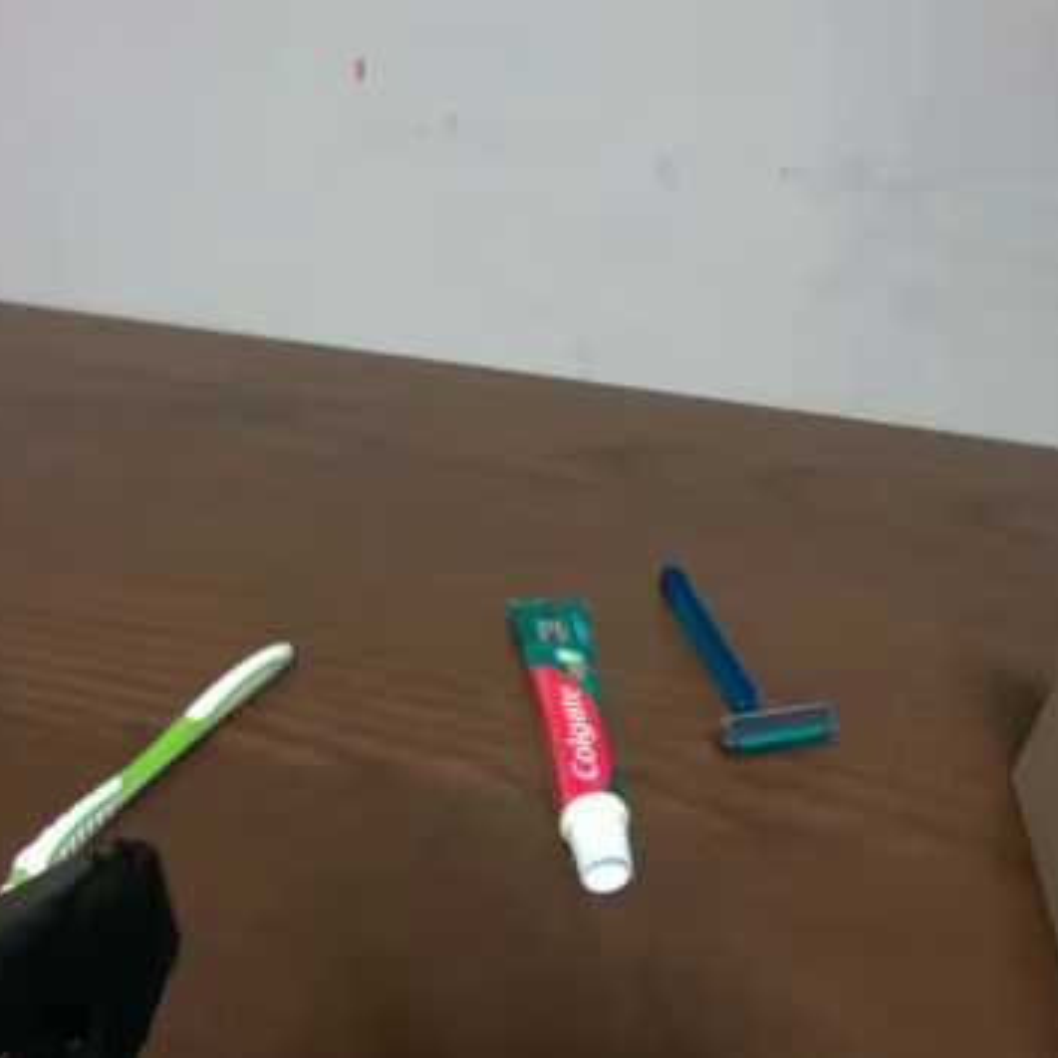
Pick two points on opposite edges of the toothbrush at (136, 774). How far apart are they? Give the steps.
Actual span ≈ 12.1 cm
Edges: (0, 891), (289, 644)
Apparent span = sqrt((289 - 0)^2 + (891 - 644)^2) = 380 px
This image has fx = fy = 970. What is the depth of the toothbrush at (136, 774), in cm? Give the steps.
Distance = focal length * actual span / apparent span = 970 * 12.1 / 380 = 30.9 cm
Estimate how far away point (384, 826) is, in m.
0.308
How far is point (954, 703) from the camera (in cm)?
39.1
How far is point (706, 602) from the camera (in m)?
0.432
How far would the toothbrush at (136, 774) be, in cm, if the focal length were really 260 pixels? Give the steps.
Distance = focal length * actual span / apparent span = 260 * 12.1 / 380 = 8.3 cm
